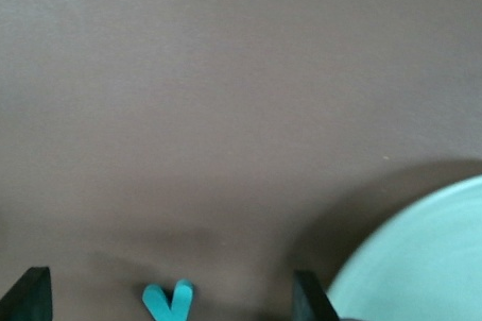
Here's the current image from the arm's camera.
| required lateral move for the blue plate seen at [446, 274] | right |
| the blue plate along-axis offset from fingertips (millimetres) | 23 |
